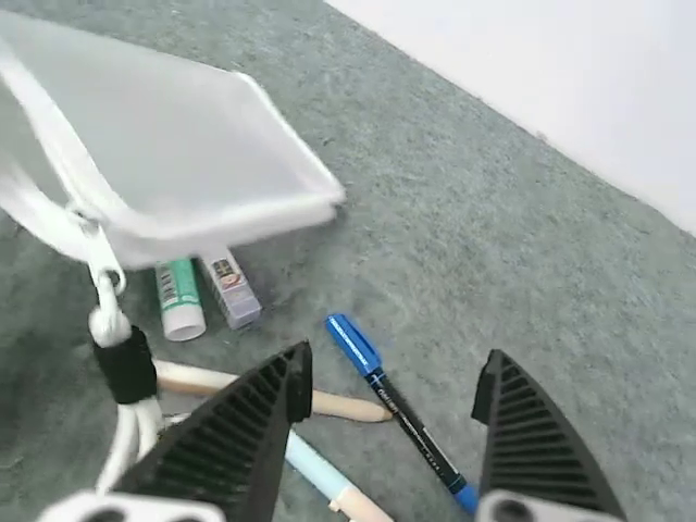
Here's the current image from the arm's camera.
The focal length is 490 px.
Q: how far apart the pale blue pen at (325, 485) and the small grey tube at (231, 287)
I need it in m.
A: Roughly 0.113 m in a straight line.
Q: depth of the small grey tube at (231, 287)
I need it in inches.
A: 10.7 in, roughly.
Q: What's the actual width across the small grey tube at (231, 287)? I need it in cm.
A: 1.9 cm or so.
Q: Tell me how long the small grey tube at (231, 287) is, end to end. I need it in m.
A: My estimate is 0.044 m.
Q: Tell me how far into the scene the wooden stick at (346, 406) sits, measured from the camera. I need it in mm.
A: About 261 mm.
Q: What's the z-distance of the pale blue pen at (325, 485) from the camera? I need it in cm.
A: The depth is 23.7 cm.
